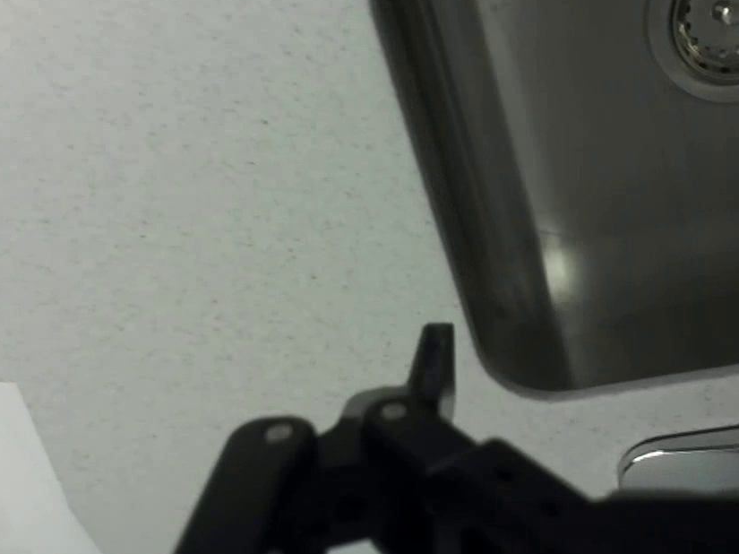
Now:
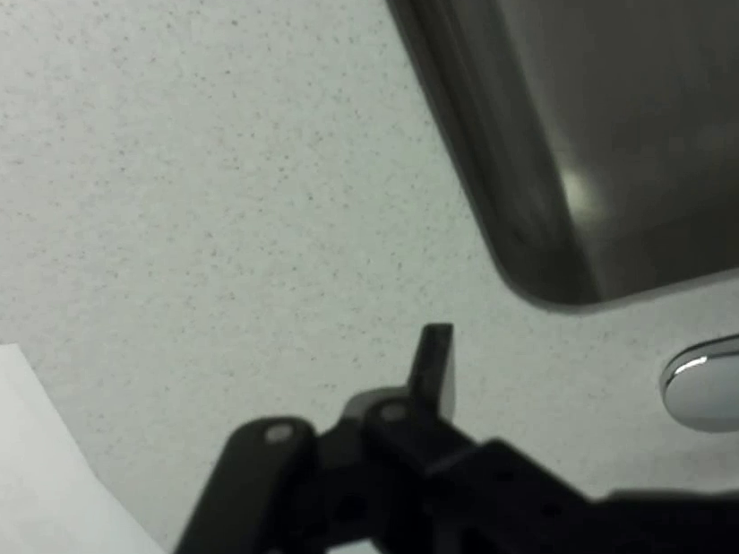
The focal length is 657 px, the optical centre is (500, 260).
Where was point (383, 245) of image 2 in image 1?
[376, 324]
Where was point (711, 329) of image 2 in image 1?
[668, 425]
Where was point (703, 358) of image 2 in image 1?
[659, 451]
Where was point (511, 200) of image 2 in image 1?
[496, 278]
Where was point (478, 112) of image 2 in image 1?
[473, 197]
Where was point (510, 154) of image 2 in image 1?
[498, 236]
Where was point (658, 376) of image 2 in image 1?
[617, 462]
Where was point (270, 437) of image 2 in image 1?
on the gripper
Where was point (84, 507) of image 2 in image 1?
[57, 540]
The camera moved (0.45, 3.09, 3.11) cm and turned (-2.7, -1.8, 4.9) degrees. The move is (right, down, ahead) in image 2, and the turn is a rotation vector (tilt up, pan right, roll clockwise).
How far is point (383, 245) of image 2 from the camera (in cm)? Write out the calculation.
In image 1: (376, 324)
Lens distortion: small
Without the rotation = (376, 324) rotated by (2.7, 1.8, -4.9) degrees = (402, 302)
Shift in y = 302 − 245 = 57 px
Pixels from centre = 302 − 260 = 42 px
Depth = (focal length × move down − pixels from centre × move ahead) / shift = (657 × 3.09 − 42 × 3.11) / 57 = (2030.13 − 130.62) / 57 = 1899.51 / 57 = 33.3 cm
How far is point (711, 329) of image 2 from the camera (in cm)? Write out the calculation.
In image 1: (668, 425)
Lens distortion: small
Without the rotation = (668, 425) rotated by (2.7, 1.8, -4.9) degrees = (701, 378)
Shift in y = 378 − 329 = 49 px
Pixels from centre = 378 − 260 = 118 px
Depth = (focal length × move down − pixels from centre × move ahead) / shift = (657 × 3.09 − 118 × 3.11) / 49 = (2030.13 − 366.98) / 49 = 1663.15 / 49 = 33.9 cm
